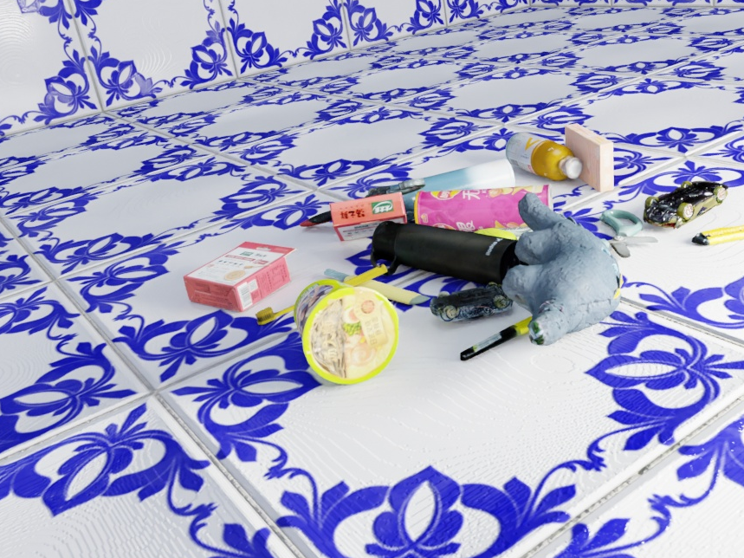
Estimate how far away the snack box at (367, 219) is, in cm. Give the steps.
Edges: (332, 223), (406, 211)
Actual size across the view ≈ 11.7 cm
Apparent size = √((406 - 332)² + (223 - 211)²) = 75 px
Focal length ≈ 790 px
Depth = focal length × actual size / apparent size = 790 × 11.7 / 75 = 123.2 cm
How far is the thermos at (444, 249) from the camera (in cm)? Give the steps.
Edges: (371, 244), (520, 263)
Actual size across the view ≈ 20.9 cm
Apparent size = √((520 - 371)² + (263 - 244)²) = 150 px
Depth = focal length × actual size / apparent size = 790 × 20.9 / 150 = 110.1 cm
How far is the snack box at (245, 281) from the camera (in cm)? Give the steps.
Edges: (195, 303), (292, 248)
Actual size across the view ≈ 16.3 cm
Apparent size = √((292 - 195)² + (303 - 248)²) = 112 px
Depth = focal length × actual size / apparent size = 790 × 16.3 / 112 = 115.0 cm
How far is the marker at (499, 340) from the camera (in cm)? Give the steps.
Edges: (459, 357), (530, 321)
Actual size across the view ≈ 9.3 cm
Apparent size = √((530 - 459)² + (357 - 321)²) = 80 px
Depth = focal length × actual size / apparent size = 790 × 9.3 / 80 = 91.8 cm
